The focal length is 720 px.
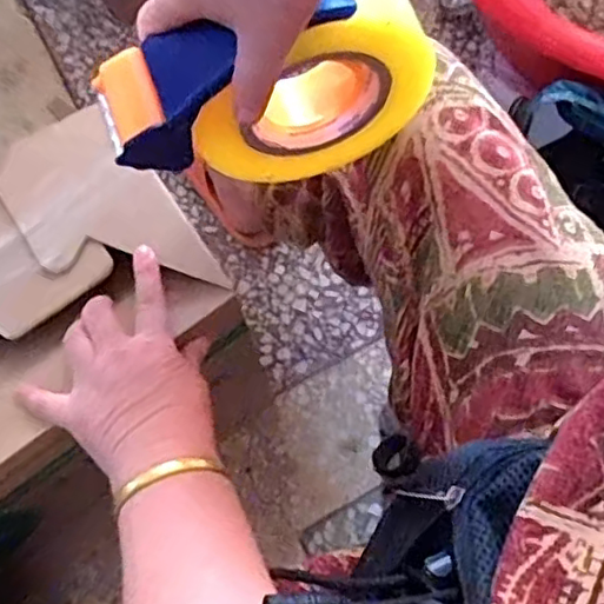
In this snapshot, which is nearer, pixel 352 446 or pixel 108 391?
pixel 108 391

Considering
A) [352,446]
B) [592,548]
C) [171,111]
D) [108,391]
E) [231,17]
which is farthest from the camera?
[352,446]

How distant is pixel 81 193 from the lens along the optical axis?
0.501 m

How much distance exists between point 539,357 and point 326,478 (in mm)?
452

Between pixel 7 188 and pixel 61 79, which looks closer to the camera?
pixel 7 188

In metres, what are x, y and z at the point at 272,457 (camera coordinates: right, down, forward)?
(-0.034, 0.181, 0.847)

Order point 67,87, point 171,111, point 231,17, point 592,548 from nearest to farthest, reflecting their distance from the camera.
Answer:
point 592,548
point 231,17
point 171,111
point 67,87

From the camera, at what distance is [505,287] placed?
459mm

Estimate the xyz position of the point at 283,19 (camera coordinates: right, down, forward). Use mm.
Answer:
(-8, -130, 330)

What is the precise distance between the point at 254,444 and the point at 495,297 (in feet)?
1.506

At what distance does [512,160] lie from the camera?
471 mm

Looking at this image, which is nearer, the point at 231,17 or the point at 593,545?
the point at 593,545

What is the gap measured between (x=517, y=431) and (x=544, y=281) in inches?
3.79

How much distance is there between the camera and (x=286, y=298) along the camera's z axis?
91.6cm

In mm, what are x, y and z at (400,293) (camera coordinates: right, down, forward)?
(69, -6, 496)

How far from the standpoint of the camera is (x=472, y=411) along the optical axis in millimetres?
465

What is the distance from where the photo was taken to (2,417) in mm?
474

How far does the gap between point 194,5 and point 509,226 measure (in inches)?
9.25

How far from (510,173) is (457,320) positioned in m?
0.102

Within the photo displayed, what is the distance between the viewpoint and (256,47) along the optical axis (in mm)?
341

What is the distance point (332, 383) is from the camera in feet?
2.903

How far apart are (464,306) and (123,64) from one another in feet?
0.839

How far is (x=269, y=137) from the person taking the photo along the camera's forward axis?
0.449 m
